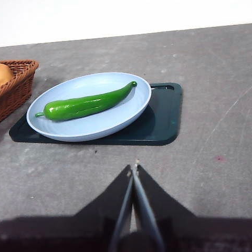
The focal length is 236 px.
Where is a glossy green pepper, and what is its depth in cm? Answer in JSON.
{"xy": [87, 102], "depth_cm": 37.3}
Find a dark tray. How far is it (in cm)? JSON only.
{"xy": [164, 121], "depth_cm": 35.1}
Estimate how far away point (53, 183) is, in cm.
29.1
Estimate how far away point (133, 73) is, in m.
0.509
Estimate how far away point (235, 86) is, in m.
0.401
